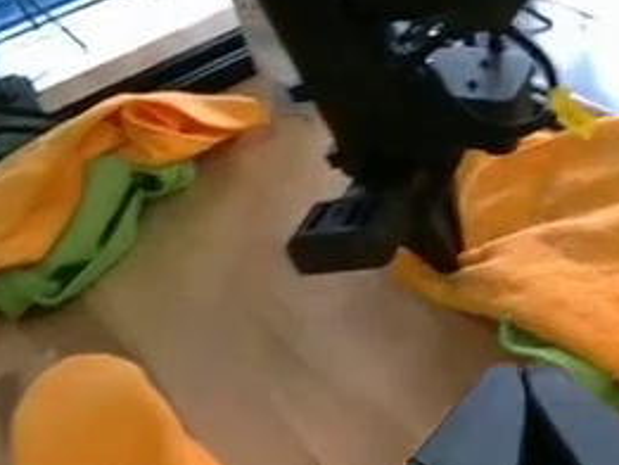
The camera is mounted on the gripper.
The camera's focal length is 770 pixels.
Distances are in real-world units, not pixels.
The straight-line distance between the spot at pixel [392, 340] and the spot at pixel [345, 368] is 31 millimeters.
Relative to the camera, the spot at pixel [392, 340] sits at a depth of 438 millimeters.
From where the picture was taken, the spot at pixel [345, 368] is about 433 millimeters away.
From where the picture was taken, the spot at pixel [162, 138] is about 603 millimeters away.
